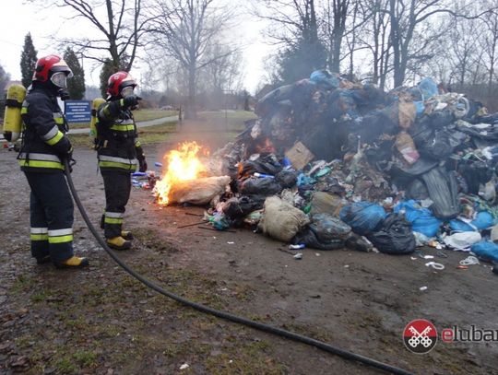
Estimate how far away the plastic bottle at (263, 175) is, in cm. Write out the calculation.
Opposite edges: (253, 174), (273, 177)
Physical size ≈ 33.6 cm
Size in pixels = √((273 − 253)² + (177 − 174)²) = 20 px
Focal length ≈ 360 px
Distance from the camera = focal length × physical size ÷ size in pixels = 360 × 33.6 ÷ 20 = 604.8 cm
